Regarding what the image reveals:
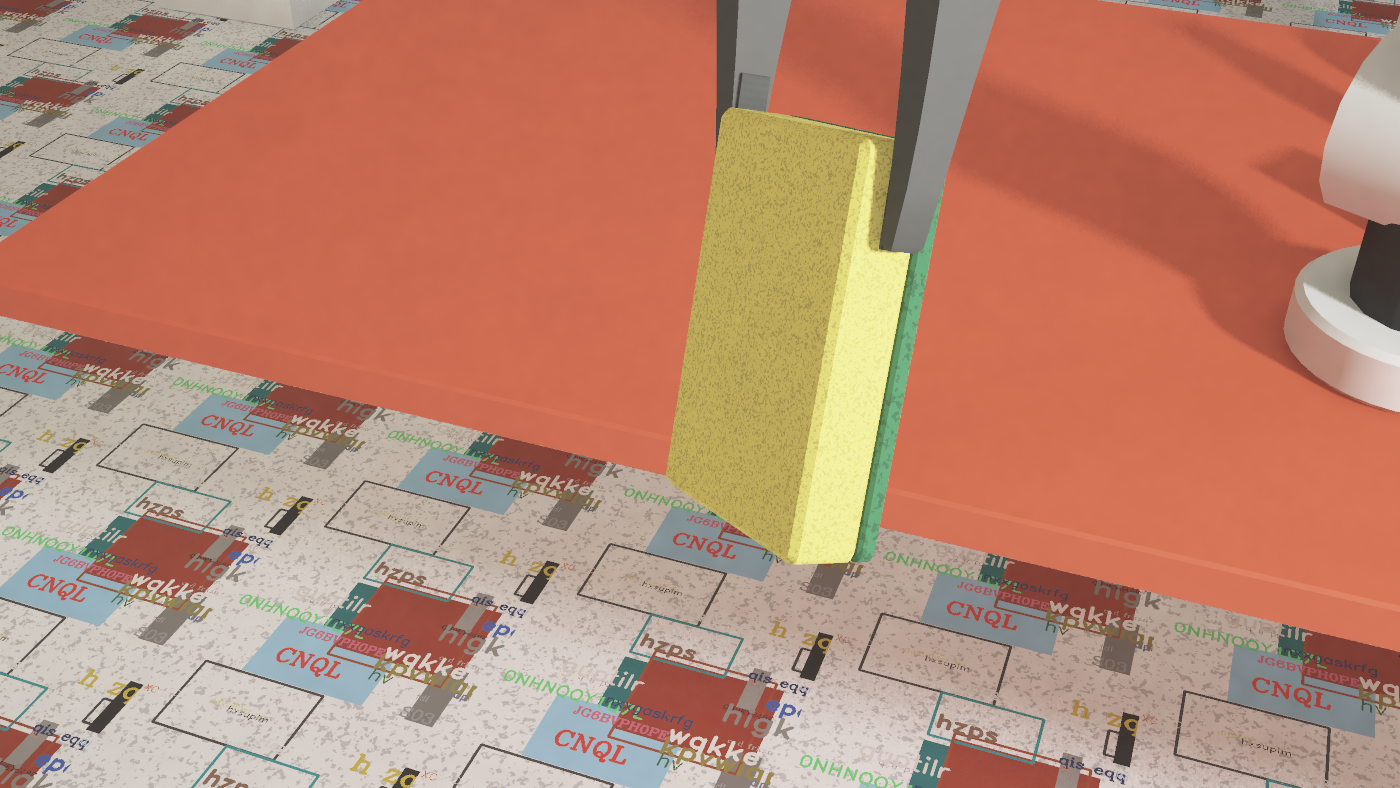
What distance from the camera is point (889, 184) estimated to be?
0.382 meters

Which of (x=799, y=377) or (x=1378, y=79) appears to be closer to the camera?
(x=799, y=377)

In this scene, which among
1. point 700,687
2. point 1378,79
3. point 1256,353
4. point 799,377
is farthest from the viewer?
point 700,687

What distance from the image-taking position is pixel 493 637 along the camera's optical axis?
1671 millimetres

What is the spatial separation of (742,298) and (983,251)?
568 millimetres

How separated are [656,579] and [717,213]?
1.338 m

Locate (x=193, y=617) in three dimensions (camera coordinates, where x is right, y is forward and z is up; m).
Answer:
(-0.559, 1.693, -0.247)

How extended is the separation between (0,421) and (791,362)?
1837mm

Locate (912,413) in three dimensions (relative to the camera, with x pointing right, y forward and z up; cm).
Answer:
(11.4, 82.3, -1.0)

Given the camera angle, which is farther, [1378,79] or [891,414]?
[1378,79]

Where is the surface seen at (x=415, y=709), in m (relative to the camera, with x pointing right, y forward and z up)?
(-0.294, 1.585, -0.326)

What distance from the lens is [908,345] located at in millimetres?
400

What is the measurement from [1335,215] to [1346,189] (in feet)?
0.693

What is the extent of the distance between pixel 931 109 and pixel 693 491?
0.445 feet

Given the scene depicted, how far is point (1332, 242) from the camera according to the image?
3.203 ft

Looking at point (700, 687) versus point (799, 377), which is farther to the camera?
point (700, 687)

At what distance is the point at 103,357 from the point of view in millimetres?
2107

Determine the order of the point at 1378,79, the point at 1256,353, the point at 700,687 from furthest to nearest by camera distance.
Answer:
the point at 700,687
the point at 1256,353
the point at 1378,79

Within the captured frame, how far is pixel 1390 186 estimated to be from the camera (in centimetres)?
78.7

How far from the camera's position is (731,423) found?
1.405ft

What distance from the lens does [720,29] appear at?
1.476ft

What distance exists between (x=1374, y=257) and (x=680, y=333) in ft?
1.253

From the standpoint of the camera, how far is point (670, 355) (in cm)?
86.7
